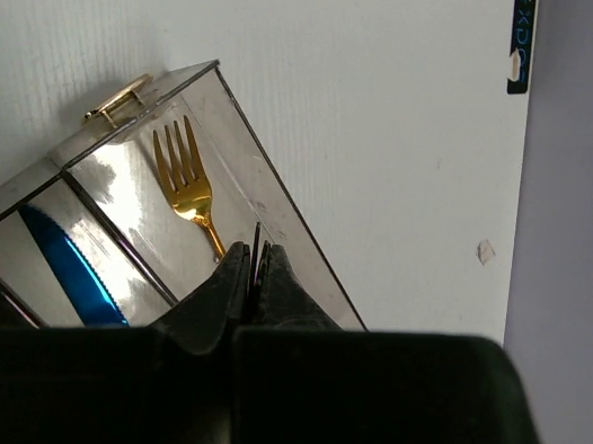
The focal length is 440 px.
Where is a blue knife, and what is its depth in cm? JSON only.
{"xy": [95, 305], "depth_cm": 24.4}
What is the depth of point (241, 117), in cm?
20.9
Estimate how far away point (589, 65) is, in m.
0.386
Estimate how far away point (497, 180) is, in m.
0.429
